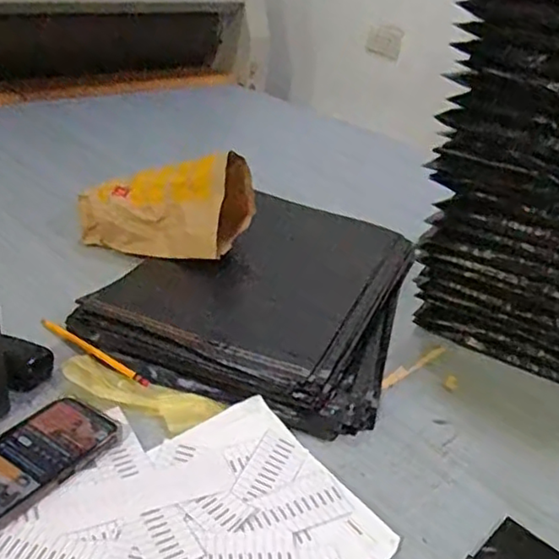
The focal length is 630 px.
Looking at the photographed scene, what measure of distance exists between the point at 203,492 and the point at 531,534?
287mm

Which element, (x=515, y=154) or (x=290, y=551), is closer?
(x=290, y=551)

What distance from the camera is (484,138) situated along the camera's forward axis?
0.66 meters

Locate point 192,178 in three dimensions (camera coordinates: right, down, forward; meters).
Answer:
(-0.119, -0.136, 0.852)

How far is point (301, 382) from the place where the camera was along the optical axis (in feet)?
2.11

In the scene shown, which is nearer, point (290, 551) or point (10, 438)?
point (290, 551)

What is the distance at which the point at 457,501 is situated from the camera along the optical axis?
566 millimetres

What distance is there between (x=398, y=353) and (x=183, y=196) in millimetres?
353

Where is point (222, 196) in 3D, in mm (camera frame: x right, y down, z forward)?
(-75, -107, 820)

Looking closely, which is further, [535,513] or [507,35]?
[507,35]

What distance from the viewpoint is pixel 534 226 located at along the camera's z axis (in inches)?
26.75

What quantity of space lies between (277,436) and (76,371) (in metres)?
0.22

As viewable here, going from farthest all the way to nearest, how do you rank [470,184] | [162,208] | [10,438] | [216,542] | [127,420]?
[162,208] → [470,184] → [127,420] → [10,438] → [216,542]

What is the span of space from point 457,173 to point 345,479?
34.4 centimetres

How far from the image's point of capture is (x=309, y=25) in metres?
2.16

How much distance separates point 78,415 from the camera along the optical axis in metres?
0.58

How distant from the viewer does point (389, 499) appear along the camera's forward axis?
562 mm

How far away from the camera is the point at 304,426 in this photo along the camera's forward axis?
2.017ft

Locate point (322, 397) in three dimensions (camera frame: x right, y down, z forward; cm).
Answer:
(4.3, 12.0, 63.4)

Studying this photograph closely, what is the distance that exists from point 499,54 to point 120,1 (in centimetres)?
141.1

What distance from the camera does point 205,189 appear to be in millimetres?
837

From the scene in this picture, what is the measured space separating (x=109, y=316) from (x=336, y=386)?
265mm

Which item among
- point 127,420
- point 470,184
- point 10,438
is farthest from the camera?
point 470,184
